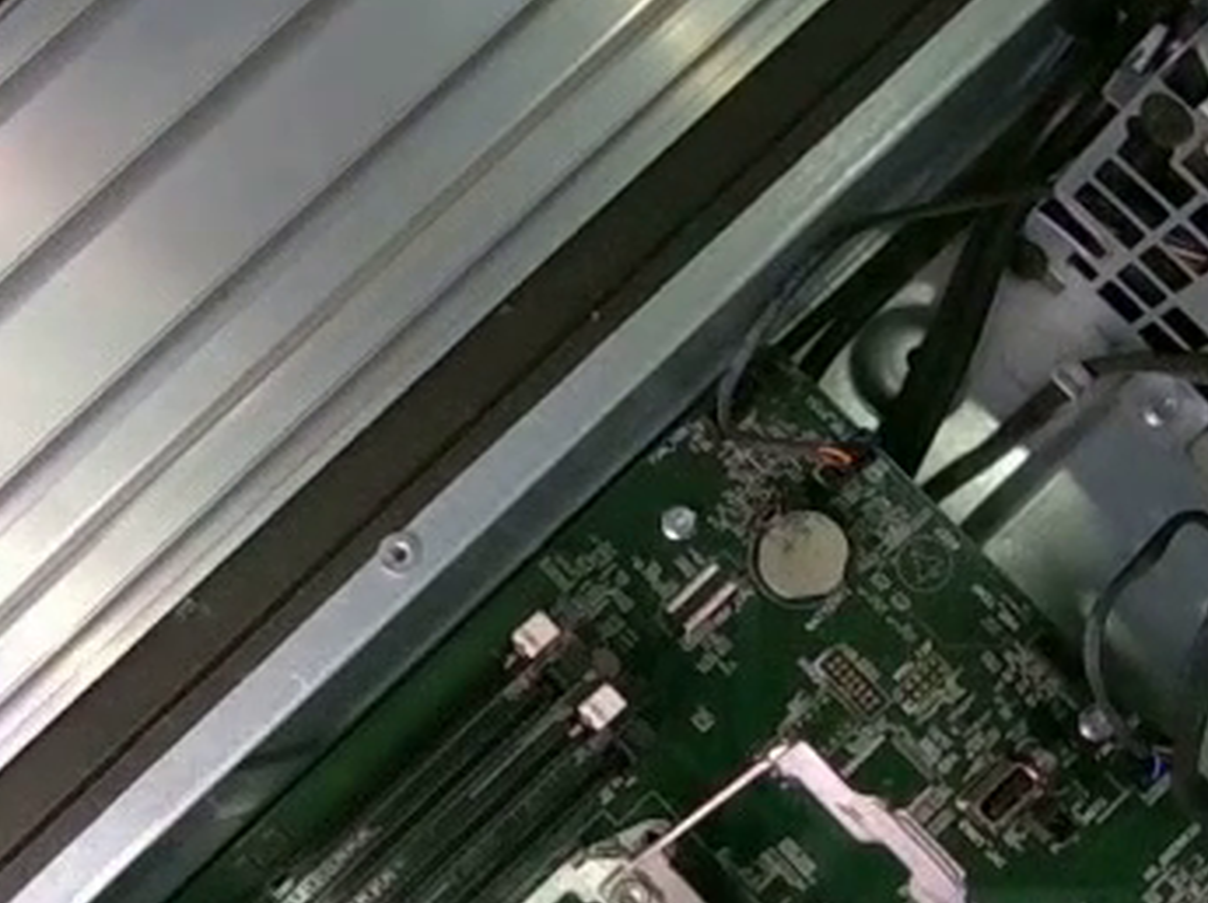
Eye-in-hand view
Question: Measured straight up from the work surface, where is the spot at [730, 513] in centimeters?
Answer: Its height is 3.1 cm.

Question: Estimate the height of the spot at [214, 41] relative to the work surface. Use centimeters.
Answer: It's 0.0 cm up.

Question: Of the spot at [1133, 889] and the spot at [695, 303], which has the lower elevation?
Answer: It's the spot at [1133, 889].

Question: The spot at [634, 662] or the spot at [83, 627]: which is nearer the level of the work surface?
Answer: The spot at [83, 627] is lower.

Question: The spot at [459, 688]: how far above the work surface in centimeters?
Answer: It's 3.3 cm up.

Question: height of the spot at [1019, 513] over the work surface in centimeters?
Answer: Its height is 1.6 cm.

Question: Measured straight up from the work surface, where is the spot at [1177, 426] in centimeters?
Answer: Its height is 1.9 cm.

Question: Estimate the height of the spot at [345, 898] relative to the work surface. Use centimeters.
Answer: It's 3.4 cm up.

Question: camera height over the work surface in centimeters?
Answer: The camera is at 34.2 cm.

